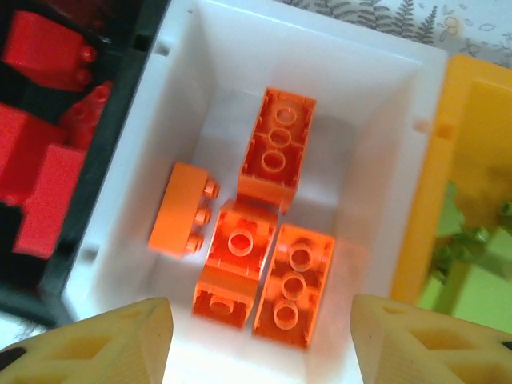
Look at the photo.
<question>Horizontal alignment with the orange-yellow container at [470, 146] requires moving which way, left or right?</question>
<answer>Right</answer>
<question>Distance from the jaw tips to the red lego at [50, 54] along the approach axis, in centimeters? A rough figure will do.</question>
<answer>13 cm</answer>
<question>Am I to the right of the small orange plastic brick at [289, 307], meaning I should slide left?</question>
<answer>No</answer>
<question>would 2 cm of forward travel leave the gripper short of the small orange plastic brick at [289, 307]</question>
<answer>Yes</answer>
<question>Give me the side offset to the red lego at [50, 54], measured from the fingertips. I need it in centimeters. A rough figure will do.</question>
<answer>Left 12 cm</answer>
<question>Where is the orange square lego at [269, 176] relative to my fingertips, in my own frame, in centimeters? A rough figure will do.</question>
<answer>Right 1 cm, then up 1 cm, then forward 9 cm</answer>
<question>As viewed from the wrist camera, by how much is the red lego at [50, 54] above or below the gripper's line, in centimeters? A rough figure will do.</question>
<answer>Up 7 cm</answer>
